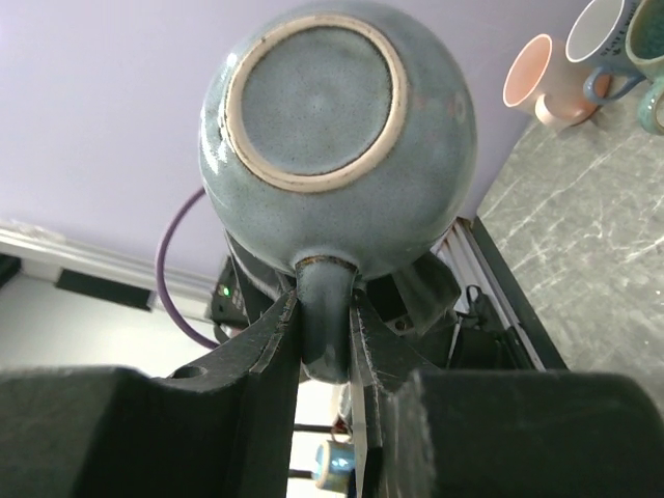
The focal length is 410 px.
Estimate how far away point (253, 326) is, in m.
0.104
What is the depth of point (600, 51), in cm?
38.2
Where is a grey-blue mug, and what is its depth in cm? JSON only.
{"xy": [337, 147], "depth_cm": 10.8}
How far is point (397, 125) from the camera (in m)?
0.106
